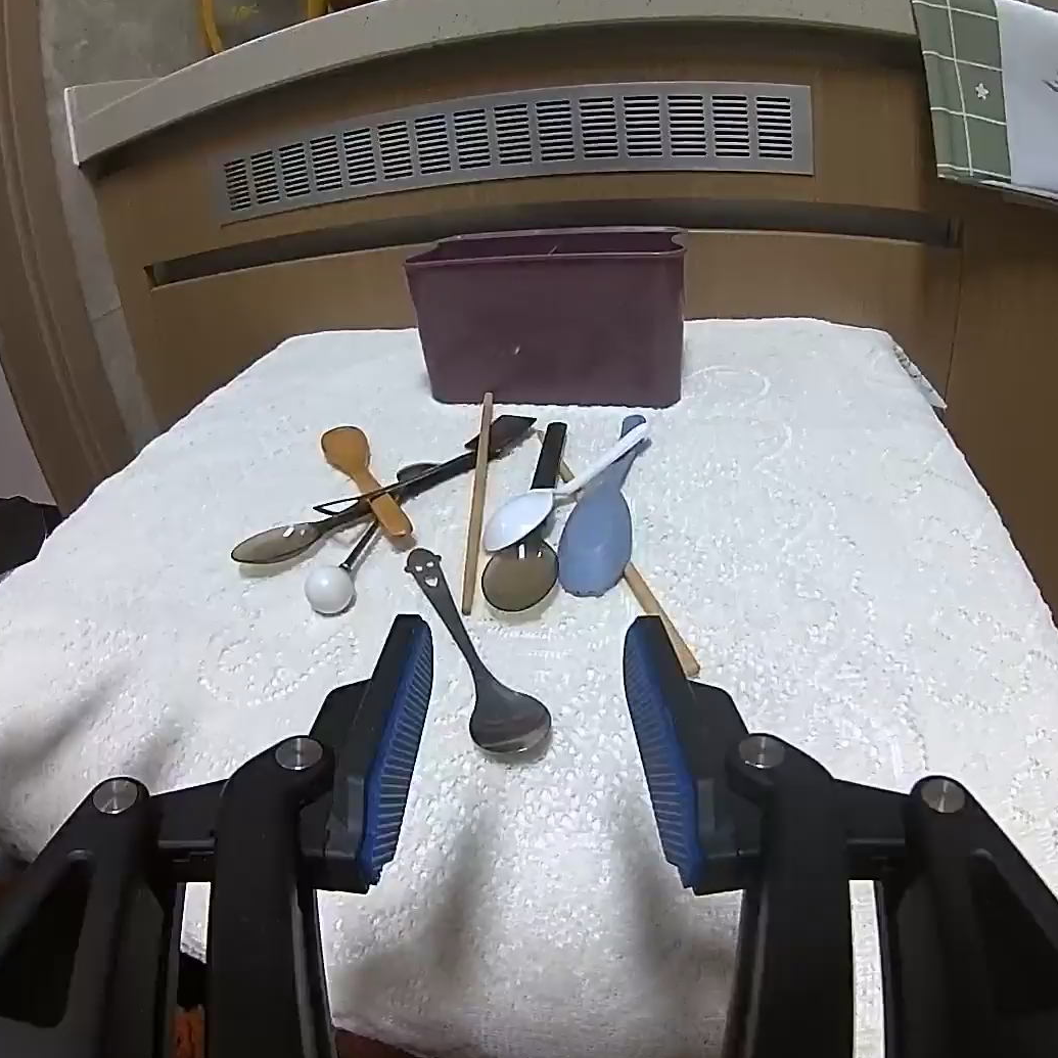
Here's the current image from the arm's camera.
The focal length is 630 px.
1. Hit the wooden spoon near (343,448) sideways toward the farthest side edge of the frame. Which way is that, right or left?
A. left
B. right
B
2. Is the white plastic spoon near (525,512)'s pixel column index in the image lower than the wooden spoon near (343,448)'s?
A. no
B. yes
A
